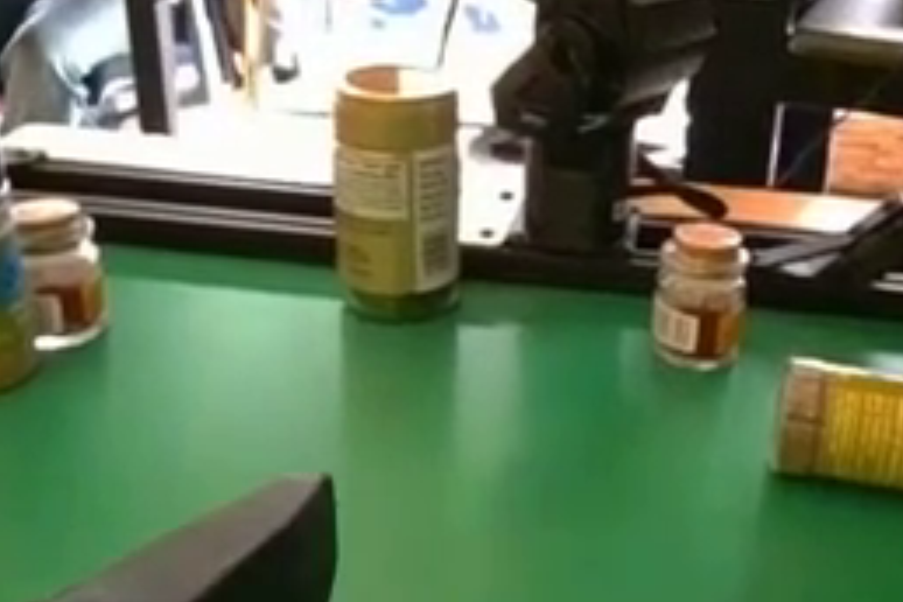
Prompt: Estimate the distance from the camera to the small spice jar at (61,250). Measure in millimetres.
Response: 488 mm

Prompt: what length is the yellow-lidded spice jar at (397,103)
Measure in millimetres.
Response: 114 mm

Prompt: Planning a pinch grasp: is the yellow-lidded spice jar at (397,103) narrower than the 100 mm finger gap? Write 1 for yes and 0 for no.
Response: 1

Prompt: Tell me the distance between the camera and the yellow-lidded spice jar at (397,103). Measure in millimetres.
Response: 490 mm

